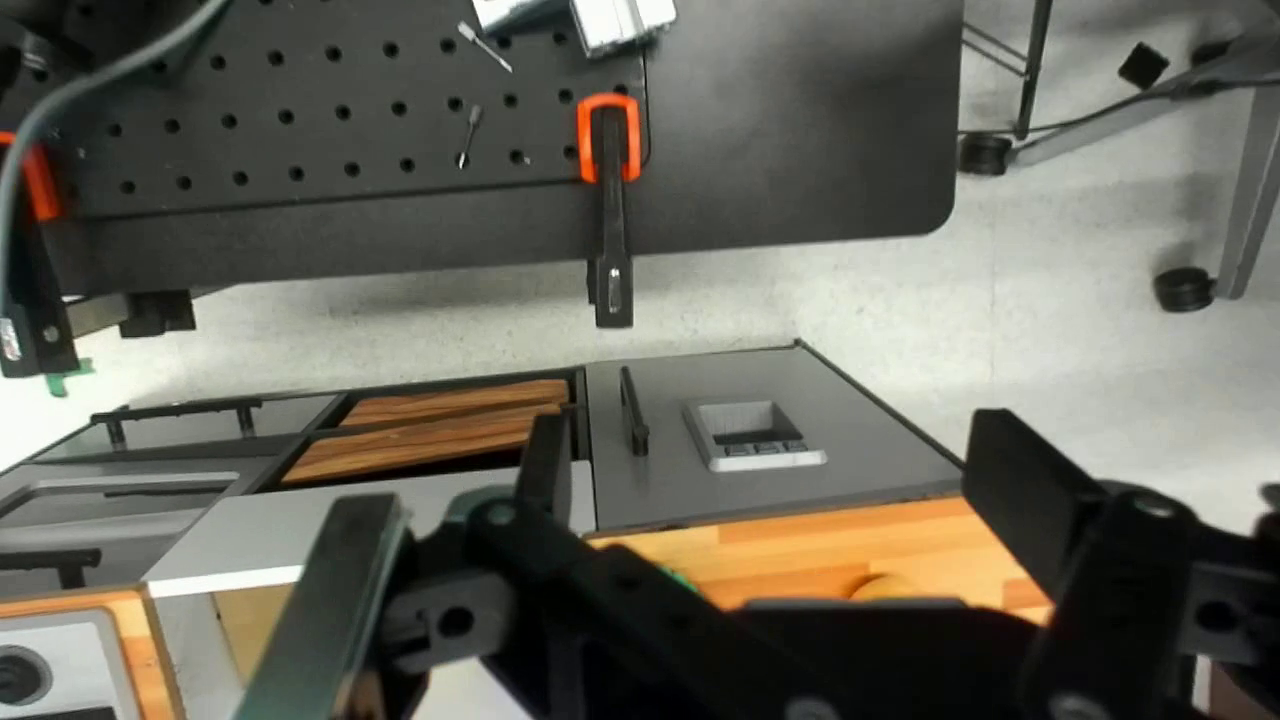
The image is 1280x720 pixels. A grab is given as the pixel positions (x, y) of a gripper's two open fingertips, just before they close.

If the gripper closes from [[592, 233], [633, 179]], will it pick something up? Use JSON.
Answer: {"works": false, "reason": "finger_hits_object"}

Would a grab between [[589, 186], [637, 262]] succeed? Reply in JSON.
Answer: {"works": false, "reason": "too_narrow"}

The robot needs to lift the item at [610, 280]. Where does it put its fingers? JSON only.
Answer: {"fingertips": [[579, 206], [646, 207]]}

